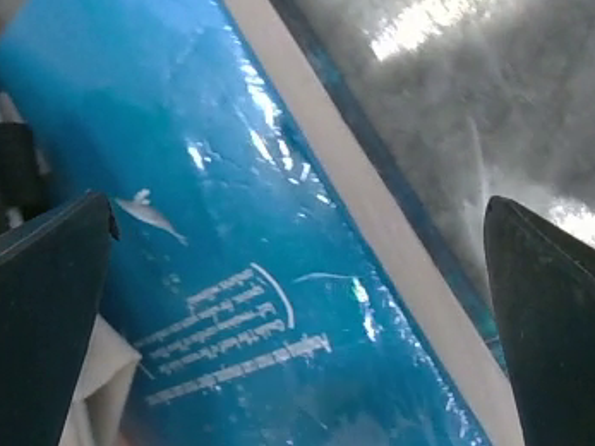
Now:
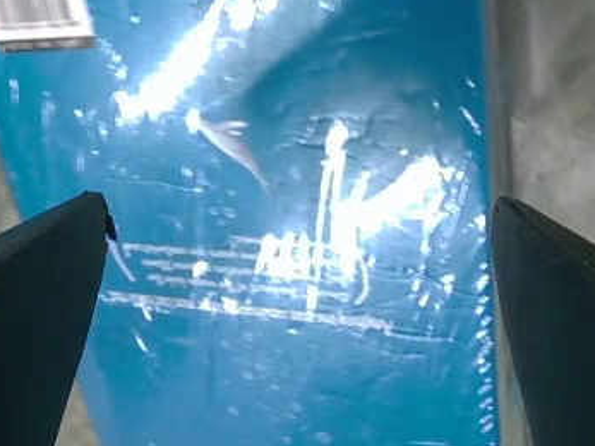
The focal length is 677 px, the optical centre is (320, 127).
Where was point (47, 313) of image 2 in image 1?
on the gripper
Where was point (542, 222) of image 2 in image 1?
on the gripper
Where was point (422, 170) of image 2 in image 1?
hidden
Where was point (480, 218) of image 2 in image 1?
hidden
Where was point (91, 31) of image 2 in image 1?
moved
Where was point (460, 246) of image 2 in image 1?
hidden
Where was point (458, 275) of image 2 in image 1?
out of view
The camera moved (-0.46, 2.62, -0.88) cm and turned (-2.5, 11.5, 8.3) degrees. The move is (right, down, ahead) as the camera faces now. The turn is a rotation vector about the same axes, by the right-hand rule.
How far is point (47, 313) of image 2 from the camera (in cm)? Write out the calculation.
In image 1: it moves with the camera, so can't triangulate
Depth by eye ≈ 11.6 cm
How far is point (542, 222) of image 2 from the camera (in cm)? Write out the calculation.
In image 1: it moves with the camera, so can't triangulate
Depth by eye ≈ 12.3 cm
